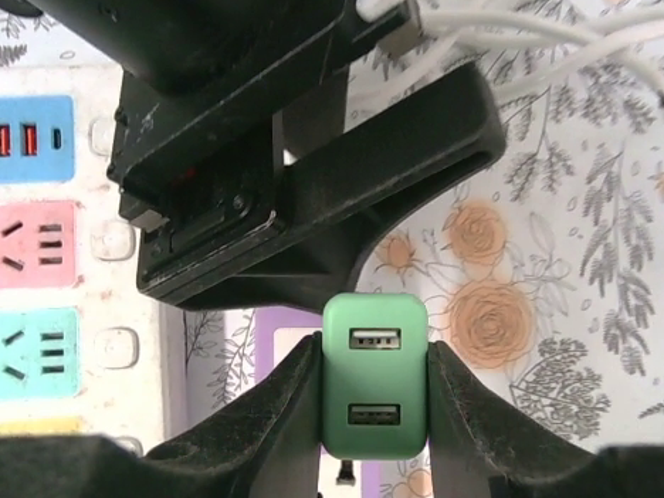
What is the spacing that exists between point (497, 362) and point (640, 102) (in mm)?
146

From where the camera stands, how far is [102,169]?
23.0 cm

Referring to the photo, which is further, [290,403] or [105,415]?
[105,415]

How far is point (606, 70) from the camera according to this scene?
265 millimetres

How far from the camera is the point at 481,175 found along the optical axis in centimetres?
25.9

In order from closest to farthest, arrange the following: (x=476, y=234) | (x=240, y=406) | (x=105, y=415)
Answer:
(x=240, y=406) → (x=105, y=415) → (x=476, y=234)

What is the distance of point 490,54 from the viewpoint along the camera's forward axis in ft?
0.88

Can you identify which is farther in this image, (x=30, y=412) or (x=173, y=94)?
(x=30, y=412)

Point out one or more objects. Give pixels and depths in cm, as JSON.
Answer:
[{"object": "green plug", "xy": [375, 375], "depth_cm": 13.1}]

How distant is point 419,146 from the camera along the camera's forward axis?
0.383 ft

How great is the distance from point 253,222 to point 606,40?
8.47 inches

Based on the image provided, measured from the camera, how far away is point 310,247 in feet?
0.55

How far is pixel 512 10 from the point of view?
0.27 m

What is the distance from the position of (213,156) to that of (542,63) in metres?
0.19

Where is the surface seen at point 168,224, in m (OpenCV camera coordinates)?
(-0.043, -0.006, 0.152)

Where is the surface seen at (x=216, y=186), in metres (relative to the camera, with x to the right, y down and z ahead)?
(-0.029, -0.016, 0.146)

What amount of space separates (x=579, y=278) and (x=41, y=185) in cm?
23.3

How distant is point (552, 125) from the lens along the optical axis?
26.2 centimetres
